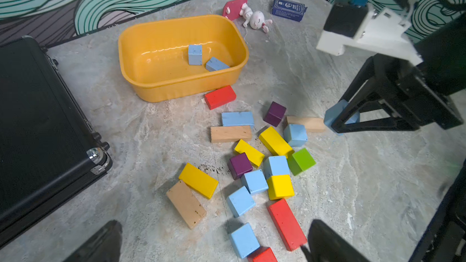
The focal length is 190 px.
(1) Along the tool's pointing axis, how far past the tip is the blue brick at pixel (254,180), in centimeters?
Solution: Approx. 15.6cm.
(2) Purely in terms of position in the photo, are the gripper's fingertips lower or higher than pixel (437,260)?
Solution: In the photo, the gripper's fingertips appear higher than pixel (437,260).
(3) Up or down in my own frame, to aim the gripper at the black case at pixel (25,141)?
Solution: The gripper should go down.
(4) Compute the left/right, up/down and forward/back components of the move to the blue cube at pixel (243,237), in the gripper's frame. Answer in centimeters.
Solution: Move the gripper 3.8cm to the right, 15.9cm down and 9.6cm forward.
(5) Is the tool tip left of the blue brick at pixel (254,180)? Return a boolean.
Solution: True
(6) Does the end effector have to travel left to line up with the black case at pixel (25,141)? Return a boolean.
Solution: True
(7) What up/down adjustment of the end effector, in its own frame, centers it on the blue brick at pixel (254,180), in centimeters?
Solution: Shift 12.2cm down.
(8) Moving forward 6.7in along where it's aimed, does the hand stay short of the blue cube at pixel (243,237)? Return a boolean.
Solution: False
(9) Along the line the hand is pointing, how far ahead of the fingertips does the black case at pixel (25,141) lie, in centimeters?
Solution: Approximately 15.6cm.
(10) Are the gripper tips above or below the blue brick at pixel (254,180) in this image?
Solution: In the image, the gripper tips are below the blue brick at pixel (254,180).
